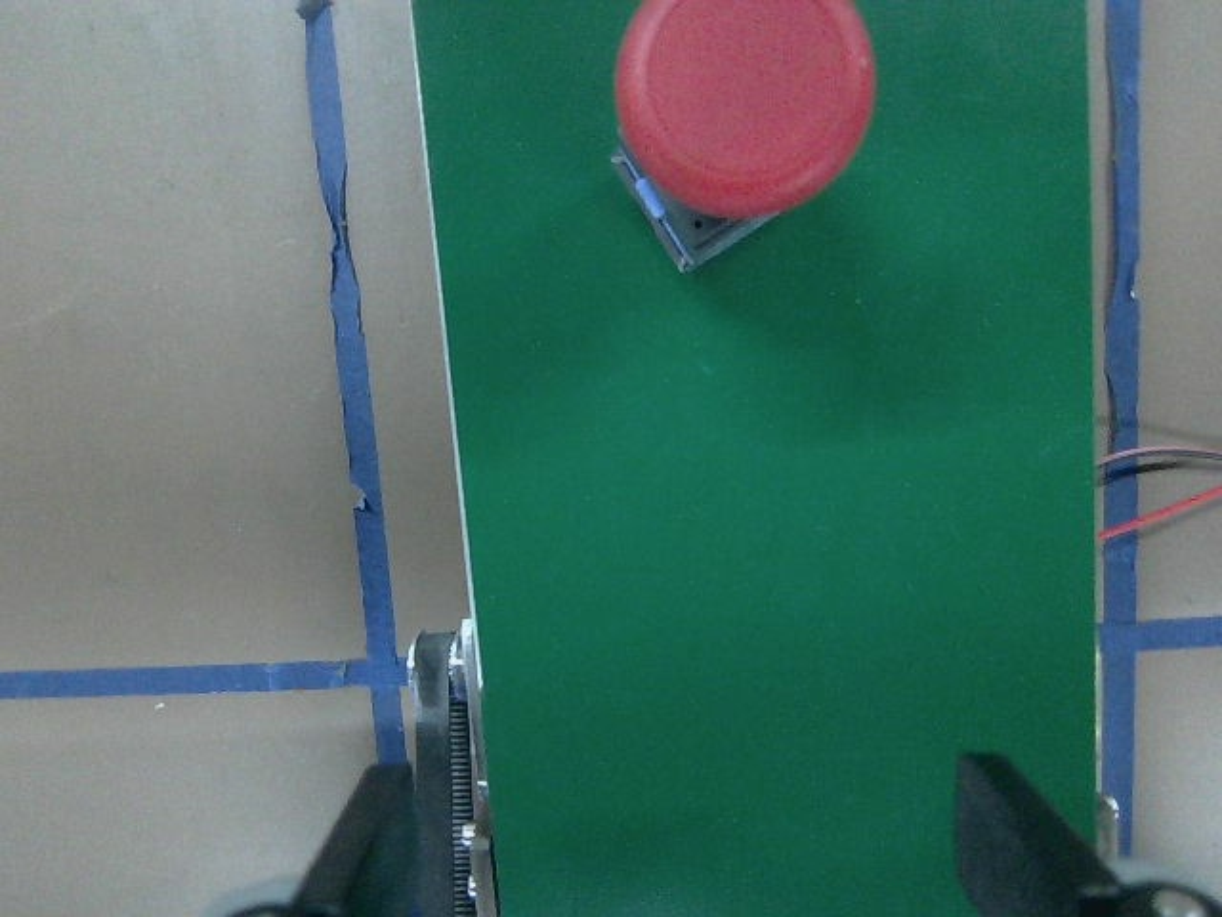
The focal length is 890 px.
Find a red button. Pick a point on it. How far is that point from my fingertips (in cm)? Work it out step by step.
Where the fingertips would meet: at (680, 778), depth ≈ 16.0 cm
Red button: at (745, 96), depth ≈ 14.0 cm
Forward = object depth - fingertip depth = 14.0 - 16.0 = -2.0 cm
Right of the fingertips ≈ 0.9 cm
Down from the fingertips ≈ -11.5 cm
Total distance = √(forward² + right² + down²) = √((-2.0)² + 0.9² + (-11.5)²) = 11.7 cm
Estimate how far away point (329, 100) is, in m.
0.275
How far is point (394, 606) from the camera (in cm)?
29.6
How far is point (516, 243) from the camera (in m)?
0.206
